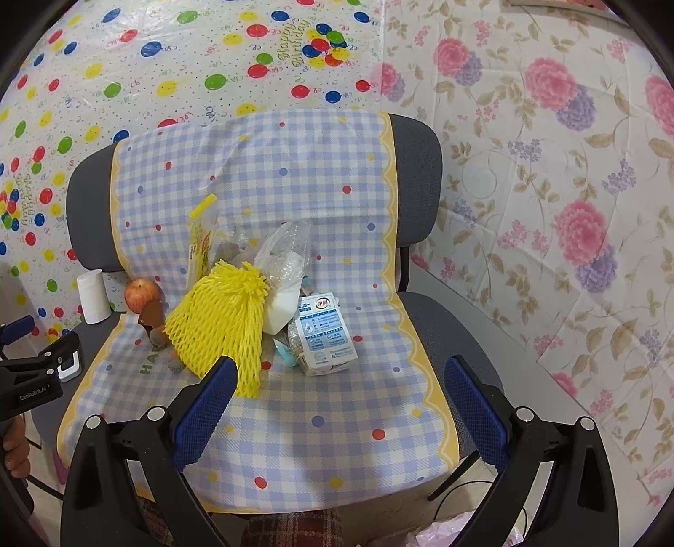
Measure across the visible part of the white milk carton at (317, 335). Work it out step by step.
True size ~ 8.2 cm
Endpoints: (290, 345), (346, 325)
Size in pixels = sqrt((346 - 290)**2 + (345 - 325)**2) = 59 px
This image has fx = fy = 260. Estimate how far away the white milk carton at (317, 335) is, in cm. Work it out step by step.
Depth = focal length * true size / size in pixels = 260 * 8.2 / 59 = 36.1 cm
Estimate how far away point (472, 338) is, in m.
0.400
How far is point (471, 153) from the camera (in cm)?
46.2
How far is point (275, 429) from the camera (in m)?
0.268
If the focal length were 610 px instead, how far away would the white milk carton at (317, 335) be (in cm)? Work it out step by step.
Depth = focal length * true size / size in pixels = 610 * 8.2 / 59 = 84.8 cm
